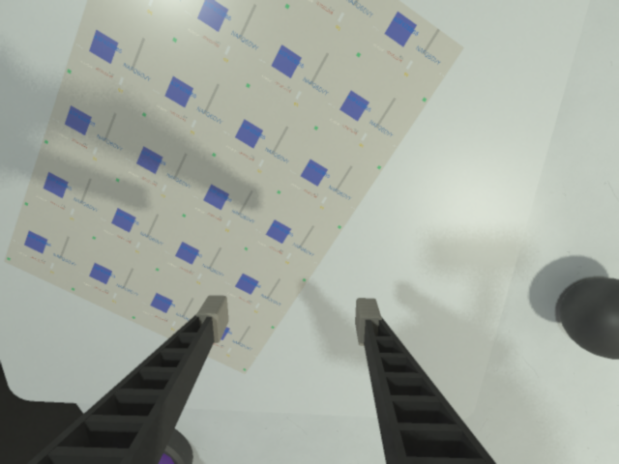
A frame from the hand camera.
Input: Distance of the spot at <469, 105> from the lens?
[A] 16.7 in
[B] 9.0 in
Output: B
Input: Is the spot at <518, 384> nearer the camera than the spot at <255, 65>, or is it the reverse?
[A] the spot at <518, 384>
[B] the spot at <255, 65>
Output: B
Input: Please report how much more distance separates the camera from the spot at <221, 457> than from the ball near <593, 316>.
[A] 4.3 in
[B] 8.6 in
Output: A
